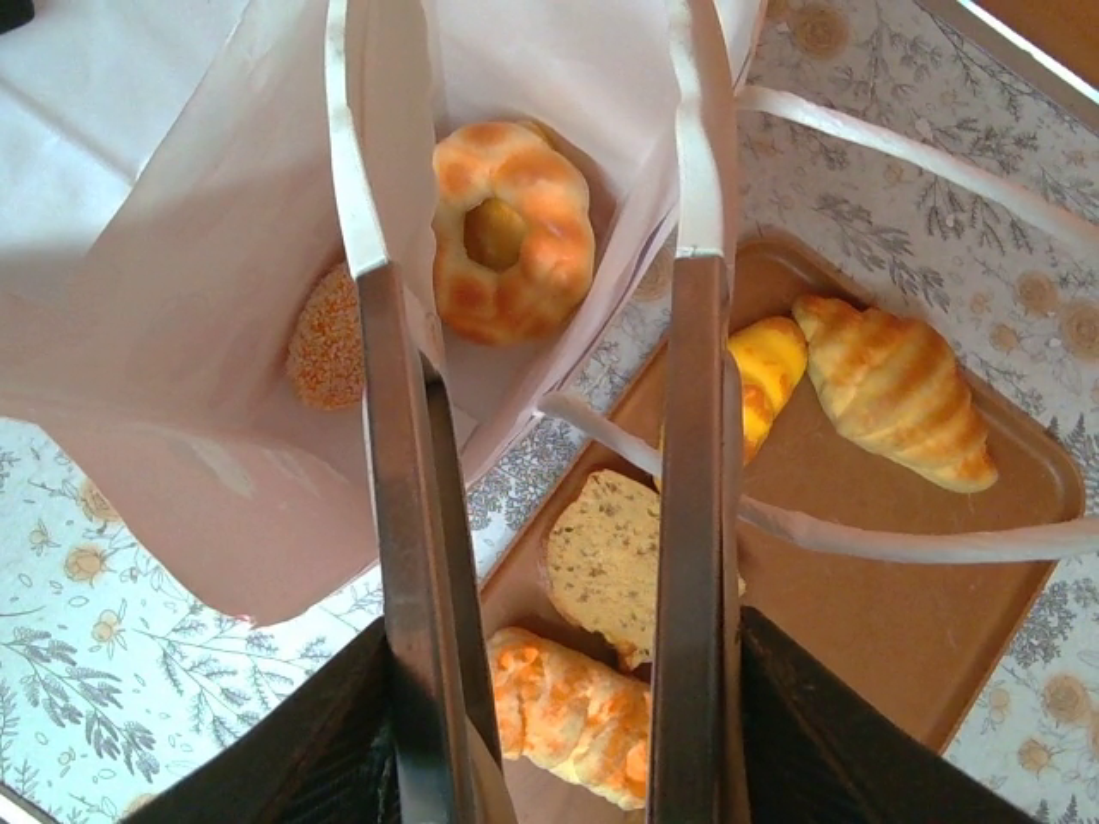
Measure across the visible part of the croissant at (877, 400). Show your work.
Actual span ≈ 7.2 cm
Edges: (833, 421), (956, 363)
Apparent span = √((956 - 833)² + (421 - 363)²) = 136 px
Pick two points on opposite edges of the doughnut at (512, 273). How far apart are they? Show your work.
Actual span ≈ 10.1 cm
Edges: (513, 124), (513, 344)
Apparent span = 344 - 124 = 220 px
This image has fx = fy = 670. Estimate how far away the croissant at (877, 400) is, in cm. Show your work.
Depth = focal length × actual span / apparent span = 670 × 7.2 / 136 = 35.5 cm
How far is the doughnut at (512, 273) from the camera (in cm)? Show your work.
Depth = focal length × actual span / apparent span = 670 × 10.1 / 220 = 30.8 cm
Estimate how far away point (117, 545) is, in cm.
36.6
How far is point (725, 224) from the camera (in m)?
0.10
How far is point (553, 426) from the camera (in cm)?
39.2
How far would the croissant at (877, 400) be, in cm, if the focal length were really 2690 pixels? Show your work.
Depth = focal length × actual span / apparent span = 2690 × 7.2 / 136 = 142.4 cm
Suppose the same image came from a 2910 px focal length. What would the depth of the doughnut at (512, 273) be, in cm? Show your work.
Depth = focal length × actual span / apparent span = 2910 × 10.1 / 220 = 133.6 cm
